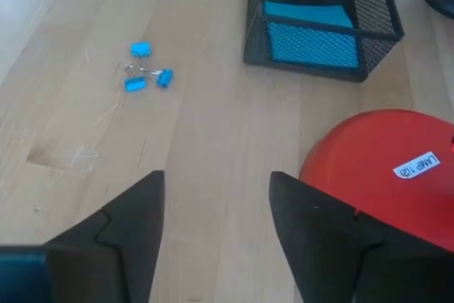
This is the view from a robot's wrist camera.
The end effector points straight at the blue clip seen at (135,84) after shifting 48 millimetres to the left and 12 millimetres up.
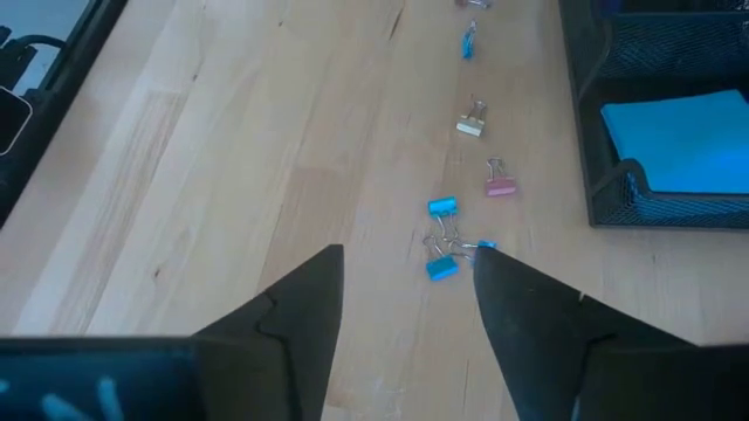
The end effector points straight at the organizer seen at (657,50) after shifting 154 millimetres to the right and 65 millimetres up.
